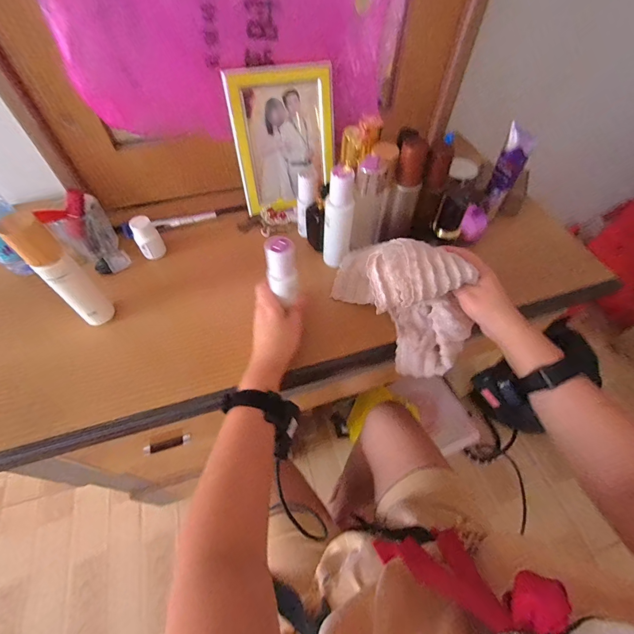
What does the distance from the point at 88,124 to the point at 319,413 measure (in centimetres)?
92.6

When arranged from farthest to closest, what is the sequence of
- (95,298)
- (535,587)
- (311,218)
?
(311,218) → (95,298) → (535,587)

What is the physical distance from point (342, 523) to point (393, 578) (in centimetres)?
47.9

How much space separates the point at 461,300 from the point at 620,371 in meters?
1.117

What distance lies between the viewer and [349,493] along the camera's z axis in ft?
2.540

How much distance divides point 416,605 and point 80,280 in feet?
1.640

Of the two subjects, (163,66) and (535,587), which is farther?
(163,66)

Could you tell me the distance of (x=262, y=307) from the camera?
0.435m

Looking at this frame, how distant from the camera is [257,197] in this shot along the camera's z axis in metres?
0.603

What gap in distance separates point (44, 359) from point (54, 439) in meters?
0.125

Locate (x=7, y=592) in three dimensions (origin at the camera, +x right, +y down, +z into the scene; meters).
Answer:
(-0.839, 0.746, 0.904)

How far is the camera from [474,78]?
2.362 ft

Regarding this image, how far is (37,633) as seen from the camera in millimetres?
854

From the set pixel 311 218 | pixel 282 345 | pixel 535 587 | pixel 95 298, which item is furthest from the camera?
pixel 311 218

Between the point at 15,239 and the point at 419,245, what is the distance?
447 millimetres

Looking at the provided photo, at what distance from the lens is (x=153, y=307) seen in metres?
0.602

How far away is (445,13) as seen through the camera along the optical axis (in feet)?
1.878

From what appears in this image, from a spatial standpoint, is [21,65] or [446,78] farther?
[446,78]

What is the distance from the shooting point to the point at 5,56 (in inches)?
16.10

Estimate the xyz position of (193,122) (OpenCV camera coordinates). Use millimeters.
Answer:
(-190, -298, 513)

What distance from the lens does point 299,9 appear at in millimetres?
470

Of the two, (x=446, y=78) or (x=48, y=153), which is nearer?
(x=48, y=153)

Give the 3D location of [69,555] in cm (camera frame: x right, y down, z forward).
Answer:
(-69.2, 66.9, 93.4)
